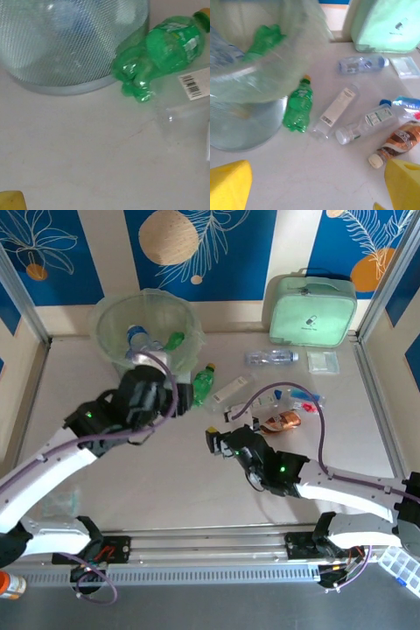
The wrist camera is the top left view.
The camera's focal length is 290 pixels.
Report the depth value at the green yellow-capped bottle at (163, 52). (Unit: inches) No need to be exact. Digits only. 12
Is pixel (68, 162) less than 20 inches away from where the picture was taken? yes
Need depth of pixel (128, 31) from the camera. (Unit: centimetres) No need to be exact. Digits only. 33
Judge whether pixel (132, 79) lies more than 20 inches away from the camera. no
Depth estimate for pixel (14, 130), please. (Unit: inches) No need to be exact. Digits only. 14
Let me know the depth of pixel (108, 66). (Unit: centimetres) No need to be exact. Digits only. 34
